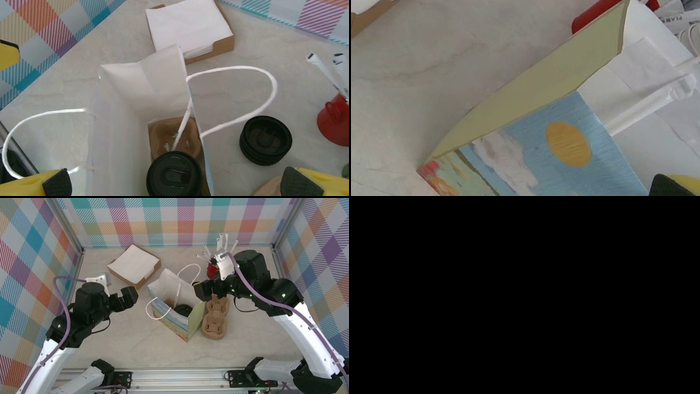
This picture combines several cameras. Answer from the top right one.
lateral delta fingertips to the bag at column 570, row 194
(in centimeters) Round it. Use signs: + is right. +6
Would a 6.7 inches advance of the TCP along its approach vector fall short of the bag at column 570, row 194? Nope
